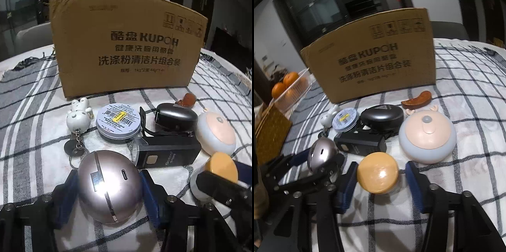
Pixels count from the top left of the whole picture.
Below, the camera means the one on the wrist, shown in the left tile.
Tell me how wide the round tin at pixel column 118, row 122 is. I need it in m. approximately 0.047 m
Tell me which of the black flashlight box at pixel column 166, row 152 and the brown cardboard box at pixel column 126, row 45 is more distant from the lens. the brown cardboard box
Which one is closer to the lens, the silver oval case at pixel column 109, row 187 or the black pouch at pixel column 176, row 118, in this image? the silver oval case
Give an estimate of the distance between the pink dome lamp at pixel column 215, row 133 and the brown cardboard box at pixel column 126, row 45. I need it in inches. approximately 5.9 in
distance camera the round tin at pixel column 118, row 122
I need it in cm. approximately 14.0 cm
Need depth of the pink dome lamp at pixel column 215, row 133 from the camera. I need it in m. approximately 0.121 m
